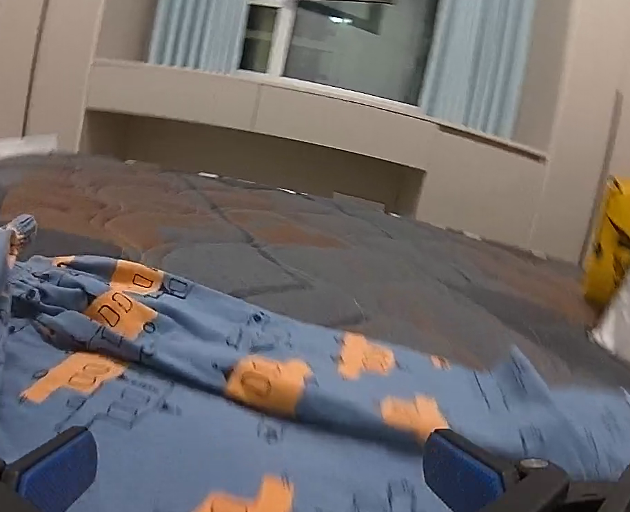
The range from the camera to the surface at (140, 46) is 87.8 in.
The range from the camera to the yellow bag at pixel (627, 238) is 29.4 in.
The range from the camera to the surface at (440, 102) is 88.4 in.
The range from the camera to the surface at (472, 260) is 40.2 in.
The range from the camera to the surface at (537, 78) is 80.9 in.
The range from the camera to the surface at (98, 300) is 13.5 in.
